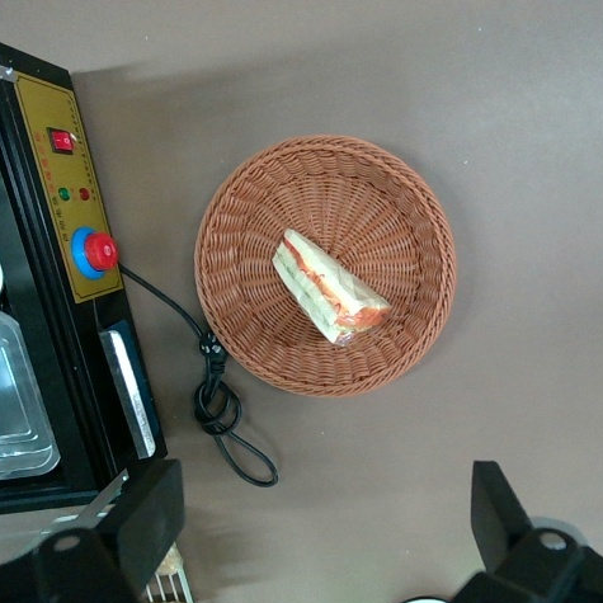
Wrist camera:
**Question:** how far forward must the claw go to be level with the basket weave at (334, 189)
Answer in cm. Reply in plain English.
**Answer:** About 42.9 centimeters, forward only.

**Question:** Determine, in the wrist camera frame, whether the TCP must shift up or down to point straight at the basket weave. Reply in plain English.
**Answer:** Up from the camera's view.

